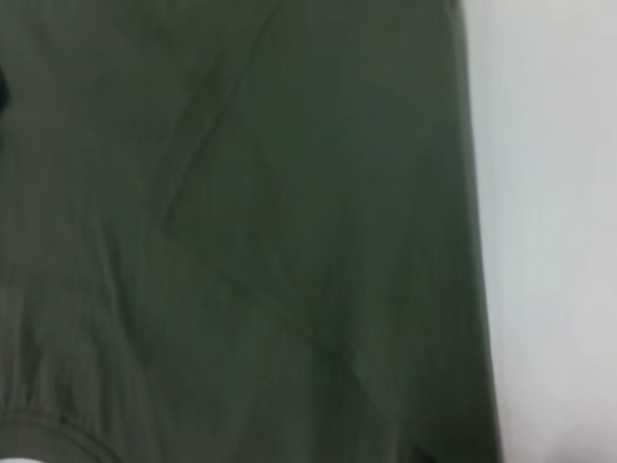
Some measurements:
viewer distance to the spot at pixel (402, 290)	22.2 centimeters
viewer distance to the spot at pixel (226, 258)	27.3 centimeters
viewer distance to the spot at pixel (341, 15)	25.4 centimeters
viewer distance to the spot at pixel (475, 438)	20.2 centimeters
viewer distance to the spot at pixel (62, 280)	33.6 centimeters
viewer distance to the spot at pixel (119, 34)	34.4 centimeters
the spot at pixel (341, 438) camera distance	23.2 centimeters
